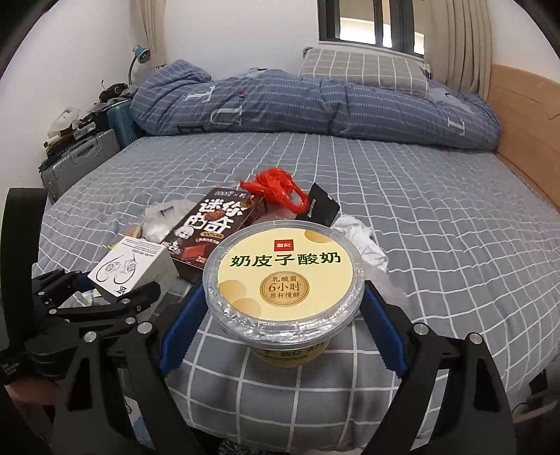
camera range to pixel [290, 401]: 140 mm
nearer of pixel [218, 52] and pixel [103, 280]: pixel [103, 280]
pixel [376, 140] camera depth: 732 mm
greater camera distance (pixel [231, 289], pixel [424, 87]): pixel [424, 87]
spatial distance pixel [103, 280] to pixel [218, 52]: 1371 mm
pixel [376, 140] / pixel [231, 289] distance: 822 mm
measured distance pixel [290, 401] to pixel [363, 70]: 1098 mm
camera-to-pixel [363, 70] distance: 733 mm
